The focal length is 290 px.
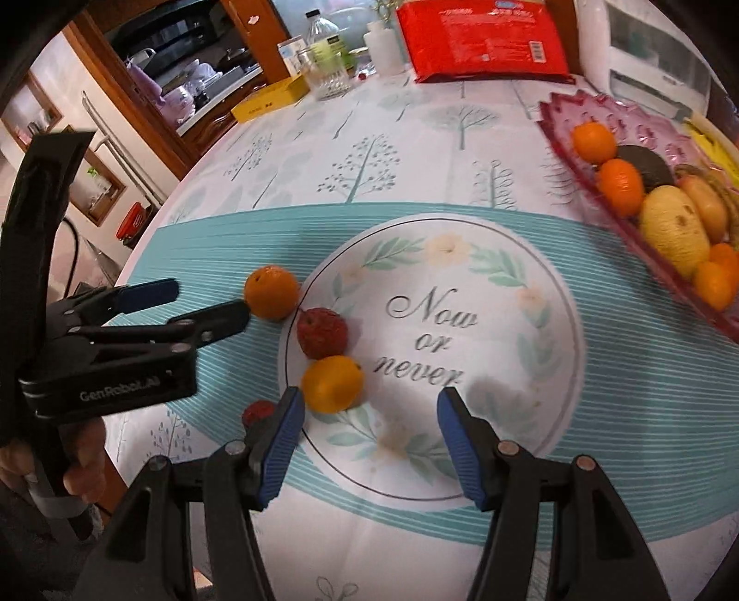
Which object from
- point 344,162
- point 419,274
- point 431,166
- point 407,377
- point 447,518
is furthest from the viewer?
point 344,162

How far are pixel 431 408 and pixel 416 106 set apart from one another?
14.90 inches

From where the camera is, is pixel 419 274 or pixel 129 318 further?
pixel 129 318

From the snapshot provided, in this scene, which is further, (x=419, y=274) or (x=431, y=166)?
(x=431, y=166)

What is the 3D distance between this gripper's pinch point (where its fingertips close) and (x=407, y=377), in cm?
4.0

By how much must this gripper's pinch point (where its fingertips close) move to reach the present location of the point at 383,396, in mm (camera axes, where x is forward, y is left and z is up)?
(33, -6, -10)

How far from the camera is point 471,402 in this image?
0.146 meters

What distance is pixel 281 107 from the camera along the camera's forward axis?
46.9 cm

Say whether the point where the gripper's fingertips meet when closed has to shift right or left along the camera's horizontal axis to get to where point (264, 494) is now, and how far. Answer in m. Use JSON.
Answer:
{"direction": "left", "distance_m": 0.029}

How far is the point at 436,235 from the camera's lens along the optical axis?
0.659ft

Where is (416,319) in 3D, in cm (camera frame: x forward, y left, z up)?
(17.7, -2.9, 0.0)

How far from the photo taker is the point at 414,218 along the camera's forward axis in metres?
0.214

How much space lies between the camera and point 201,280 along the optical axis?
0.871 feet

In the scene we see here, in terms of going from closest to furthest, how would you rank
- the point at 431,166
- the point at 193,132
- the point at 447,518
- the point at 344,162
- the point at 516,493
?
the point at 516,493 → the point at 447,518 → the point at 431,166 → the point at 344,162 → the point at 193,132

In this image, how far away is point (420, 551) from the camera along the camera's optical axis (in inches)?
4.55

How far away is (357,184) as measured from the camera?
0.253 meters

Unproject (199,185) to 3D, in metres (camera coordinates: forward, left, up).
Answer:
(0.401, 0.310, 0.240)

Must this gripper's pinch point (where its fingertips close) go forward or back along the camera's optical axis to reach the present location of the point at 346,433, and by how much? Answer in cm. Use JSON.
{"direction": "forward", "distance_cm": 2.9}

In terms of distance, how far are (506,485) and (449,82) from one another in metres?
0.521

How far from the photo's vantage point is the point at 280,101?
458 mm

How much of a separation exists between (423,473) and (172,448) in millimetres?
215

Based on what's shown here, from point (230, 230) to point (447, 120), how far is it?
0.953 ft

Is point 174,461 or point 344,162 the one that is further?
point 344,162

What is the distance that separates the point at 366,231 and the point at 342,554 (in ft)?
0.764

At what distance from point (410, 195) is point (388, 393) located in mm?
165

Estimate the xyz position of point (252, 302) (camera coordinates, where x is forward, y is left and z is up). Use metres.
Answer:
(0.185, 0.082, 0.011)

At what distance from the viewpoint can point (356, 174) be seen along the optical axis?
26.2 centimetres
